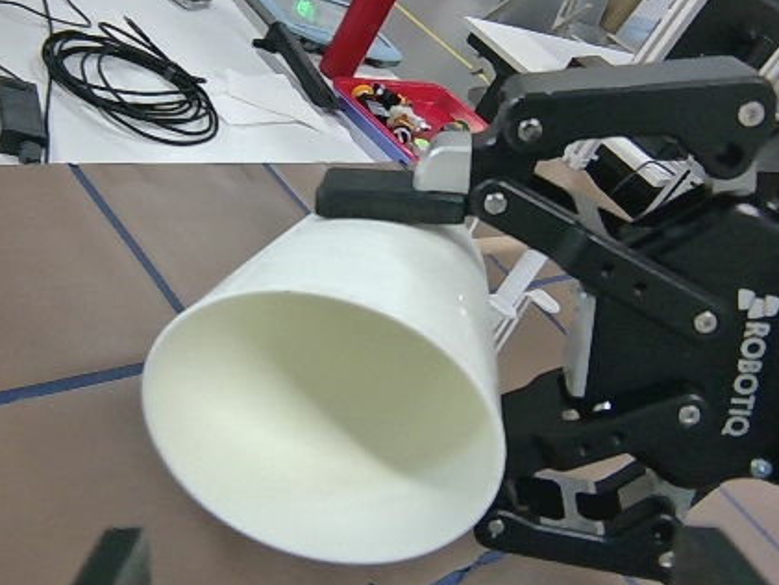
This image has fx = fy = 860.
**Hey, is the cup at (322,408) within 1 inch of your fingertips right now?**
no

